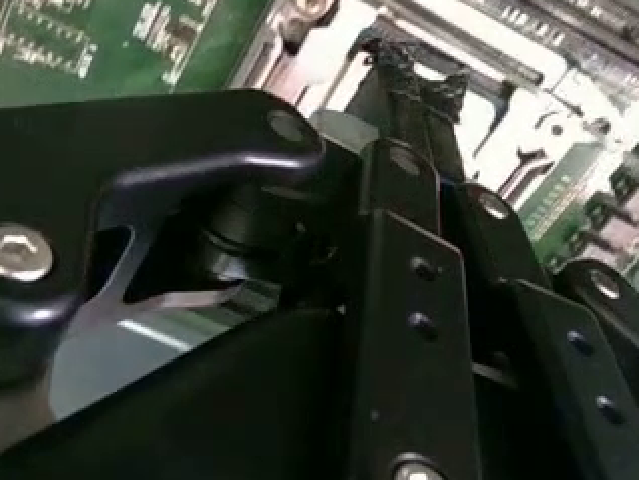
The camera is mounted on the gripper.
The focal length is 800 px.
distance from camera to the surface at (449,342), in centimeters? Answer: Estimated at 8.3 cm.
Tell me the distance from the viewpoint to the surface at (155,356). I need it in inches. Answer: 9.4 in from the camera.
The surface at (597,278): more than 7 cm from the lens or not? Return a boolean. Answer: True
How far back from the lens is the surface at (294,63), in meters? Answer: Roughly 0.189 m.
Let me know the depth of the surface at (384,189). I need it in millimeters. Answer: Approximately 110 mm.
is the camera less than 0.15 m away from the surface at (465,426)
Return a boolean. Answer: True
